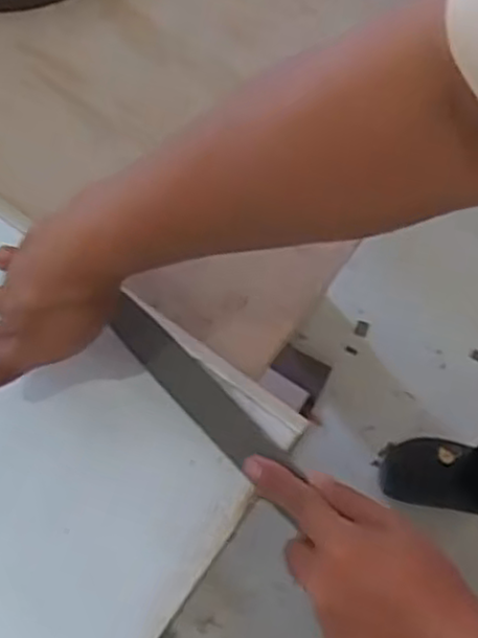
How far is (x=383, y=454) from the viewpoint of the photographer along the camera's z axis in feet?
4.05

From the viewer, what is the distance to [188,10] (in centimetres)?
59.8

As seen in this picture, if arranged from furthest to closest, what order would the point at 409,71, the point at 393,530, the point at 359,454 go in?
1. the point at 359,454
2. the point at 393,530
3. the point at 409,71

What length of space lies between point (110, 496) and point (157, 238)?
0.687ft

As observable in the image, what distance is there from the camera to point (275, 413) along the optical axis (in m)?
0.49

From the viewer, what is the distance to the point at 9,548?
491 millimetres

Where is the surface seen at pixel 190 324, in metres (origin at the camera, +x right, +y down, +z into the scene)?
(-0.033, 0.003, 0.528)

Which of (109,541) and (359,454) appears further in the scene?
(359,454)

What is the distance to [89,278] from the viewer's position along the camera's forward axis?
39.2 centimetres

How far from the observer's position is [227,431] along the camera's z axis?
0.49m

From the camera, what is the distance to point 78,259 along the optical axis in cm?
38.6

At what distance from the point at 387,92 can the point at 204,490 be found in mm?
308

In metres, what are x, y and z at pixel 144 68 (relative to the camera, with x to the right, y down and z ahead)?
(-0.075, -0.200, 0.583)

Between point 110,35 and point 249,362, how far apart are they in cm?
29.6

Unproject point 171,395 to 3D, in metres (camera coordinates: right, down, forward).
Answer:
(-0.044, 0.049, 0.495)

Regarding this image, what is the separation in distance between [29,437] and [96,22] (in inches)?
13.29

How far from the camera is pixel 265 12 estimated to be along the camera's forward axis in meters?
0.59

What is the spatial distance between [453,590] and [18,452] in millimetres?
283

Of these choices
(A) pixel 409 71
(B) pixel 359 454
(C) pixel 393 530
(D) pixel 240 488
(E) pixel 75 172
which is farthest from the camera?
(B) pixel 359 454

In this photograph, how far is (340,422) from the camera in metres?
1.25

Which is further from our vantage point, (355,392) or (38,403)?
(355,392)

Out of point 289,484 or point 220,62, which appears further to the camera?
point 220,62

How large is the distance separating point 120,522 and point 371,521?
161 millimetres
